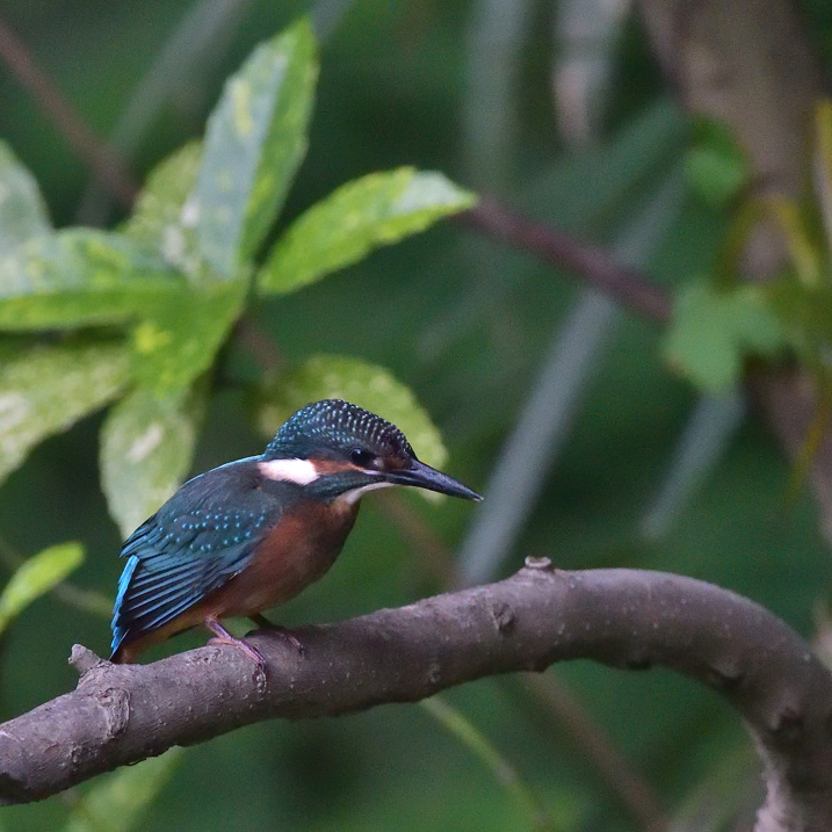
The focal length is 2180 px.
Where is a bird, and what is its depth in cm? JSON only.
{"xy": [260, 528], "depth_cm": 64.7}
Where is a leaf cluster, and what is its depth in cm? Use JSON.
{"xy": [40, 378], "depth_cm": 82.3}
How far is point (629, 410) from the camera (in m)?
1.258
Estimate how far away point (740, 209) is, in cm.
97.5
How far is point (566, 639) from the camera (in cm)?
67.0
